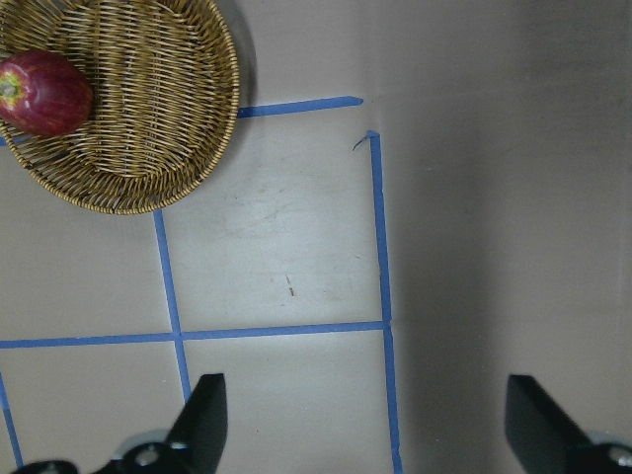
Prompt: How far is pixel <442, 324> from where the picture was taken, in centimeters?
Response: 48.3

Prompt: Tell me how far it is between pixel <442, 324> and pixel <231, 194>. (in centimeters)
Response: 26.0

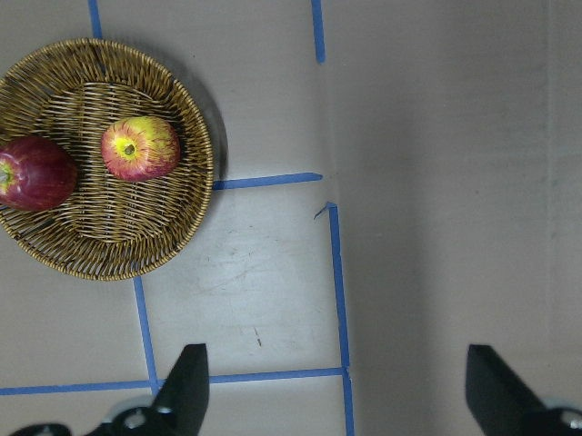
Prompt: How far is pixel <65, 49> from where the picture was taken, in centimeters?
Response: 41.7

Prompt: Tell me how far it is between pixel <65, 49> and pixel <172, 84>. (in centimeters)
Response: 11.1

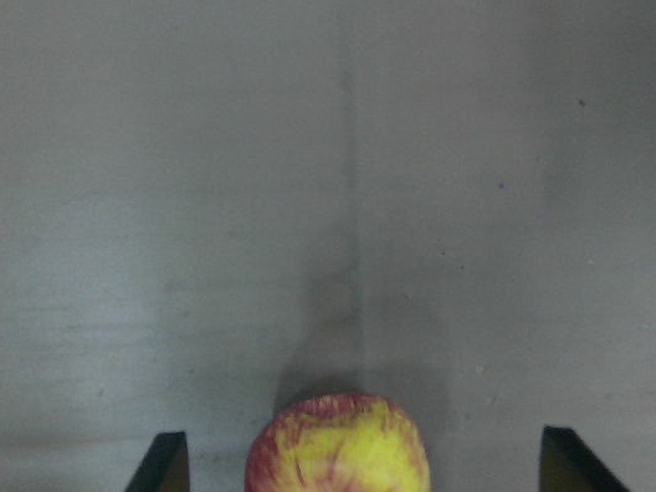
Prompt: How far is pixel <141, 347> from where the picture was taken, in centimeters?
Response: 24.2

Prompt: Tell me how far it is between pixel <159, 311> and pixel <296, 240>. (in centimeters)
Response: 6.5

